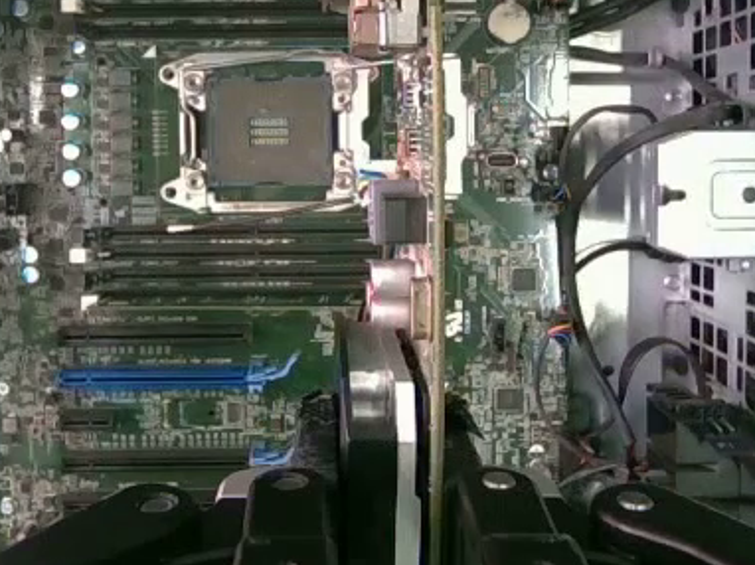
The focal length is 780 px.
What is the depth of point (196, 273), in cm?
36.5
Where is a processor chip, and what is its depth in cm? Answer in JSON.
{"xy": [267, 129], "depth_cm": 36.3}
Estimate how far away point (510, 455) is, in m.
0.371
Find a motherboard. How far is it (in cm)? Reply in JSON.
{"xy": [167, 135], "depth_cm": 36.3}
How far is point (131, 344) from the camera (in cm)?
36.6
